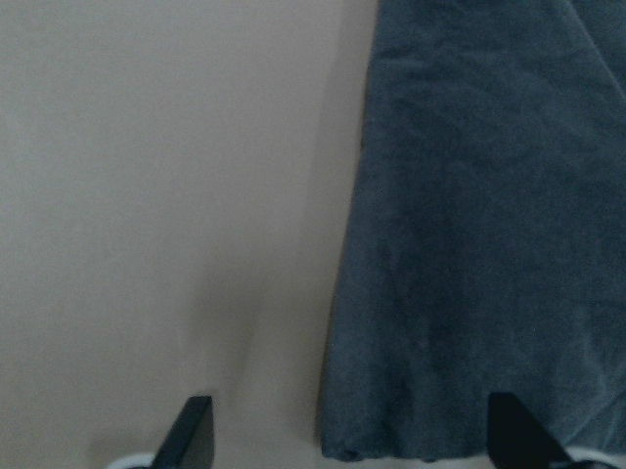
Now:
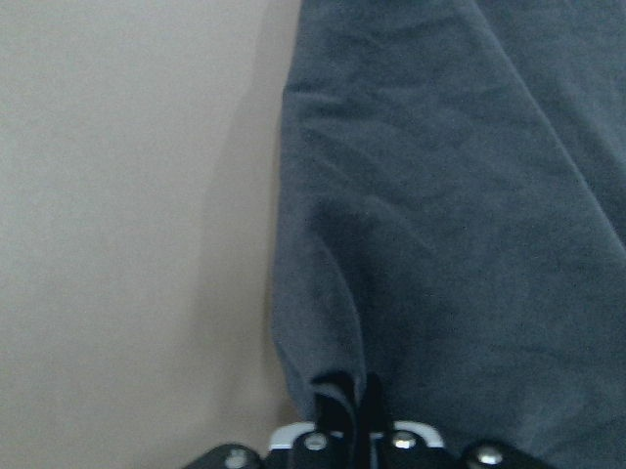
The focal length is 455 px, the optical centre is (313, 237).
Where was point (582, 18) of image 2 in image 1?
out of view
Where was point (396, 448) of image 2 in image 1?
out of view
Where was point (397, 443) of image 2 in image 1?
out of view
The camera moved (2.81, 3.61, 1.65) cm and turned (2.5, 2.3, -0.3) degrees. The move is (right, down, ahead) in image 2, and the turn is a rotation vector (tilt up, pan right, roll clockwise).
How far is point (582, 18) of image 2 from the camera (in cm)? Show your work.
Same point in image 1: out of view, so can't triangulate
Depth: about 23.9 cm
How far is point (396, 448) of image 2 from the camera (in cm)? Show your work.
Same point in image 1: out of view, so can't triangulate
Depth: about 10.7 cm
